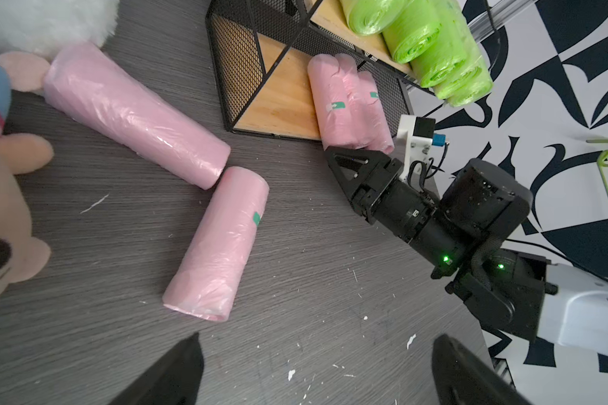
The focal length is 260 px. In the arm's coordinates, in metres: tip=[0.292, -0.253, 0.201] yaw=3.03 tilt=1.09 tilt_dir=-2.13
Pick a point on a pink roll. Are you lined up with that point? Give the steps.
Pink roll: pixel (220, 241)
Spot straight below the gripper: (175, 348)
Error right in the image ≈ 0.008 m
Error up in the image ≈ 0.079 m
Image right, in the arm's axes = (cos(yaw), sin(yaw)) = (cos(3.03), sin(3.03)) = (-0.994, 0.111)
Image up, in the arm's axes = (-sin(yaw), cos(yaw)) = (-0.111, -0.994)
Move = error right × image right + error up × image up = 0.008 × (-0.994, 0.111) + 0.079 × (-0.111, -0.994) = (-0.017, -0.078) m
Target = tip + move = (0.292, -0.253) + (-0.017, -0.078) = (0.275, -0.331) m
Distance to move = √((-0.017)² + (-0.078)²) = 0.080 m
Lined up (within 0.02 m)? 0.080 ≥ 0.02, so no
